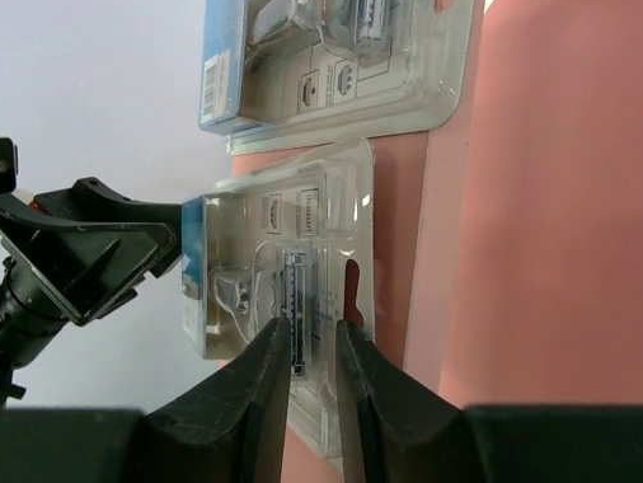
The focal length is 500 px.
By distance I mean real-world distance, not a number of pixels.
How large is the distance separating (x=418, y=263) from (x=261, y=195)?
3.50 inches

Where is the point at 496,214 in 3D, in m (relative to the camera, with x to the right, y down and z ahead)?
(0.115, -0.018, 0.332)

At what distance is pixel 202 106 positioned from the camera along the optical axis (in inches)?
11.13

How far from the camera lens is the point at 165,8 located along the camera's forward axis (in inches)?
28.45

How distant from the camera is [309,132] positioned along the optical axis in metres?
0.21

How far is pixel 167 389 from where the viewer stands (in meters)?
0.80

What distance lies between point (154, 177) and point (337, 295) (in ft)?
2.15

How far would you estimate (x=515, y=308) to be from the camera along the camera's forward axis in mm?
315

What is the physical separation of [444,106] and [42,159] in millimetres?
679

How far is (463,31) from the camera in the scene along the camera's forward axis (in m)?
0.14

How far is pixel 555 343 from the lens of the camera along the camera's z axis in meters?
0.29

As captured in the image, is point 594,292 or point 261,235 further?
point 594,292

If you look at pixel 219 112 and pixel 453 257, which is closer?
pixel 453 257

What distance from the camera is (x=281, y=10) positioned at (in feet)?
0.64

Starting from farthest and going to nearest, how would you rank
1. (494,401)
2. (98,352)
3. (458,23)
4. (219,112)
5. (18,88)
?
(98,352)
(18,88)
(494,401)
(219,112)
(458,23)

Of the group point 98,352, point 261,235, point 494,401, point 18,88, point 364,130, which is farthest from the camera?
point 98,352

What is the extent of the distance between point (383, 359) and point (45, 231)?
0.29 m

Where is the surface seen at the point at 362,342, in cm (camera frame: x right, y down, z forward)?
(1.0, 2.4, 11.6)

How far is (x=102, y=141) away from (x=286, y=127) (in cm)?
56.9

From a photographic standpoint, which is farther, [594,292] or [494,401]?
[494,401]

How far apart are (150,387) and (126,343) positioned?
0.08 m

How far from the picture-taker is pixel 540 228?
0.30 m

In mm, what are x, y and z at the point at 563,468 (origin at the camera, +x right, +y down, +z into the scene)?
(15, 14, 31)
